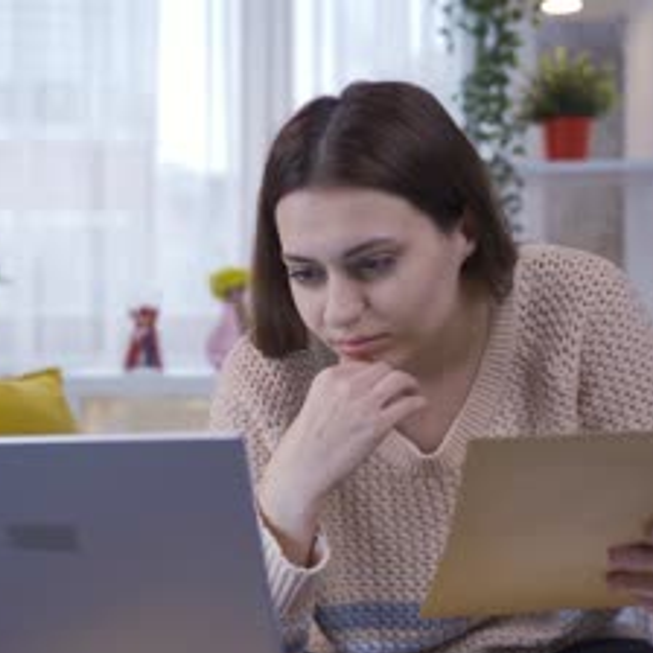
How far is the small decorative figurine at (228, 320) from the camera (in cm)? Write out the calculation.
Opposite edges: (223, 266), (218, 371)
True span ≈ 21.8 cm
Span in the image = √((223 - 218)² + (371 - 266)²) = 105 px
Focal length ≈ 1460 px
Distance from the camera = focal length × true span / span in the image = 1460 × 21.8 / 105 = 303.1 cm
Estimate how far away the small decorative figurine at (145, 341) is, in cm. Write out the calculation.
Opposite edges: (142, 304), (143, 368)
True span ≈ 13.6 cm
Span in the image = √((143 - 142)² + (368 - 304)²) = 64 px
Distance from the camera = focal length × true span / span in the image = 1460 × 13.6 / 64 = 310.2 cm
